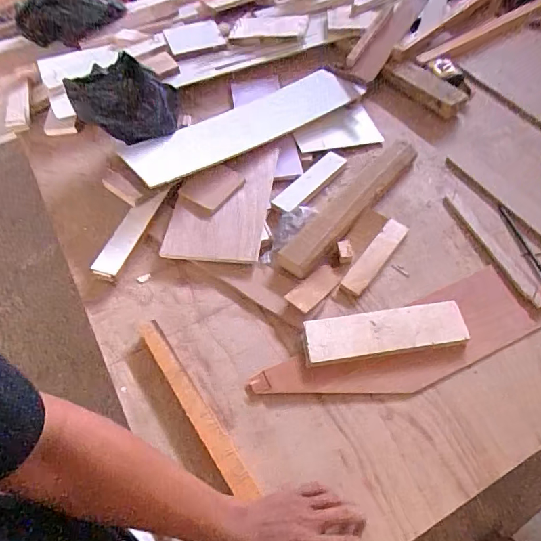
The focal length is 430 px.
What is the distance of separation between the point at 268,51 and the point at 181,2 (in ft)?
1.066

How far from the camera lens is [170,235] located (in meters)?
0.785

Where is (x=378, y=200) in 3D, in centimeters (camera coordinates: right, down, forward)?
(20.4, -13.0, 81.0)

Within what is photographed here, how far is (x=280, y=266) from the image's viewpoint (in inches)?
28.57

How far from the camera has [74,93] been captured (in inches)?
32.51

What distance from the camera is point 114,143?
0.895 m

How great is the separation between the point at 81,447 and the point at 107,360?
0.327 metres

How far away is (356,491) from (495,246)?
0.484m

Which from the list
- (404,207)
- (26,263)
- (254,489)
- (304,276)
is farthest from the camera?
(26,263)

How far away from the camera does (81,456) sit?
1.213 ft

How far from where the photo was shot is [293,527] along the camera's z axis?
0.466 metres

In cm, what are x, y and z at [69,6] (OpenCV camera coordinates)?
(-48.7, -63.8, 111.8)

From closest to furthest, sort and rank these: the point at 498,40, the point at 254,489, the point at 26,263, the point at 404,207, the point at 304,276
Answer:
1. the point at 254,489
2. the point at 304,276
3. the point at 404,207
4. the point at 498,40
5. the point at 26,263

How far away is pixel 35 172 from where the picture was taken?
968 mm

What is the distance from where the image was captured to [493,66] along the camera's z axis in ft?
3.535

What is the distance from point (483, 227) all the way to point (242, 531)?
0.640 metres

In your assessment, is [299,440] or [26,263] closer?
[299,440]

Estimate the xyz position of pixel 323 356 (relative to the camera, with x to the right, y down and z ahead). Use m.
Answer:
(0.079, 0.129, 0.624)

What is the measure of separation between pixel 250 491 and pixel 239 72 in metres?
0.919

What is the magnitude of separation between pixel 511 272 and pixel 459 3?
891 millimetres

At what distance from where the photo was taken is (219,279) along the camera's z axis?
73.5 centimetres

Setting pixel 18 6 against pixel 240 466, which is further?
pixel 18 6
